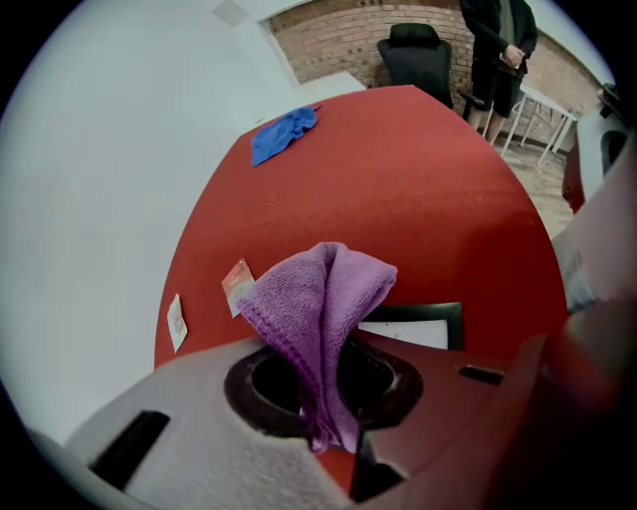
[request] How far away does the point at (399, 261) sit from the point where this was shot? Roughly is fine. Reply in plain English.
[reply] Approximately 15 cm.
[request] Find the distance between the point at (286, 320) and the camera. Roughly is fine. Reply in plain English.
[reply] Around 7 cm.
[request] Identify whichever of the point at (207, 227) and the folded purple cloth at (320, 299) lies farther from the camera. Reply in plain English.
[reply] Farther: the point at (207, 227)
